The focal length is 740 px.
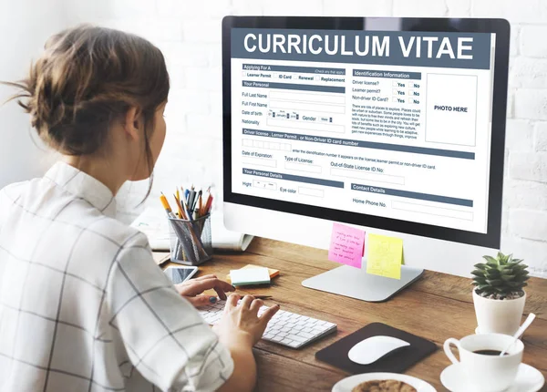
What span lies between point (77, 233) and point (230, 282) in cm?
57

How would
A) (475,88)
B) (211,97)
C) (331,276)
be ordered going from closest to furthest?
1. (475,88)
2. (331,276)
3. (211,97)

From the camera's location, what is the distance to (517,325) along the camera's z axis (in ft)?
4.00

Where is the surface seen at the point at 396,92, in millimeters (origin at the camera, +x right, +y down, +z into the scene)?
(219, -185, 1321)

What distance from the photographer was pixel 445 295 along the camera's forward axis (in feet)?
4.71

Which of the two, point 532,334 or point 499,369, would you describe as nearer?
point 499,369

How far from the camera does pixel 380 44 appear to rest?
133cm

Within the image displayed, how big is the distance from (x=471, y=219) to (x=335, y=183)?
0.27m

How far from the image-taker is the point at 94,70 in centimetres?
104

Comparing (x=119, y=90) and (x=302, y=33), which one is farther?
(x=302, y=33)

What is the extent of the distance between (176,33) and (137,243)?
1.28 meters

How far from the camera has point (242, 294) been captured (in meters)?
1.46

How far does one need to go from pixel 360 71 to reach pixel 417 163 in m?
0.20

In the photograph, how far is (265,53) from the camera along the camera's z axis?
1478 millimetres

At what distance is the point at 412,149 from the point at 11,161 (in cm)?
143

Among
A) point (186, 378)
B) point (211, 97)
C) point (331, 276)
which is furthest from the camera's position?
point (211, 97)

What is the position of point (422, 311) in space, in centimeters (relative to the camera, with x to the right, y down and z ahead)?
(27, 21, 136)

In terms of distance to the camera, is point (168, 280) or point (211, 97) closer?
point (168, 280)

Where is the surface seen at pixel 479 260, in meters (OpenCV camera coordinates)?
(0.36, 0.11, 1.29)

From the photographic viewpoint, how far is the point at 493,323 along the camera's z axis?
121 centimetres

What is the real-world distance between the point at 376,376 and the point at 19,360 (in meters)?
0.51

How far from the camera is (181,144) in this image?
2232 millimetres

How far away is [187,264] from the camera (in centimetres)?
163
